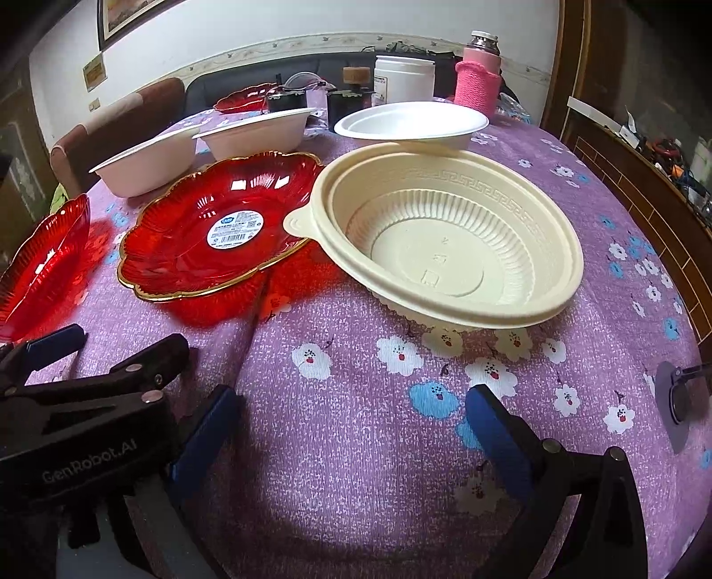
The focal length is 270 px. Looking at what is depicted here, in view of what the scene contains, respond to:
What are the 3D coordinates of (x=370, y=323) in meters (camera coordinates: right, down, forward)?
(0.009, 0.008, 0.133)

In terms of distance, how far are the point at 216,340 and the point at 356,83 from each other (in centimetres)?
32.4

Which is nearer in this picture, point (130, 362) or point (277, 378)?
point (130, 362)

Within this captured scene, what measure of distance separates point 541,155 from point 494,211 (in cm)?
27.5

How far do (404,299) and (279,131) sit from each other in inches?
8.26

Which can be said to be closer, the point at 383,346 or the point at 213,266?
the point at 383,346

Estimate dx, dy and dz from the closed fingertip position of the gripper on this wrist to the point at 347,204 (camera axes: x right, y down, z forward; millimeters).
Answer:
(-4, -94, 17)

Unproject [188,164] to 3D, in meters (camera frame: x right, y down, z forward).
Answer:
(-0.180, -0.158, 0.232)

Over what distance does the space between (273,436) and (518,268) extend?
0.536ft

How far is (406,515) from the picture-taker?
0.081 meters

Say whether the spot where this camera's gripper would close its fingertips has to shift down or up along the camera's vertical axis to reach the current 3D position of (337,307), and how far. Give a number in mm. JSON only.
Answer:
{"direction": "up", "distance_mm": 37}

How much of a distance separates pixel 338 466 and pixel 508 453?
6.3cm

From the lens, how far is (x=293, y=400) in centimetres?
11.0

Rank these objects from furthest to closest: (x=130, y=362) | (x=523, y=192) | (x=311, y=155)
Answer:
1. (x=311, y=155)
2. (x=523, y=192)
3. (x=130, y=362)

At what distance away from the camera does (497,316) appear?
0.081 metres

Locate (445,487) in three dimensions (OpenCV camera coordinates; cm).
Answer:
(3.7, 7.2, 8.8)

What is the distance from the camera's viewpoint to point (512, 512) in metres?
0.076

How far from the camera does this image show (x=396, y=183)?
0.167m

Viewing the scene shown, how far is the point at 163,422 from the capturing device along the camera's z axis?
2.37 inches

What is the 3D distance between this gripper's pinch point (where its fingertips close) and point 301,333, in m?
0.035

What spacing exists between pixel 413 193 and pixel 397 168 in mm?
22

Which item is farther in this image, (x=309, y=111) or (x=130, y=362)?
(x=309, y=111)

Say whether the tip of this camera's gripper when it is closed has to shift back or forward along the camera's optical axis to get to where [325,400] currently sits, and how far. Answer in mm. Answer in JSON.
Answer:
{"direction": "back", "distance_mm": 19}

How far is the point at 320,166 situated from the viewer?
18.0cm

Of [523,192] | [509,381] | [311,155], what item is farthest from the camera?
[311,155]

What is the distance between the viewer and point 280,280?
14.9 centimetres

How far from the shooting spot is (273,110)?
28.9 cm
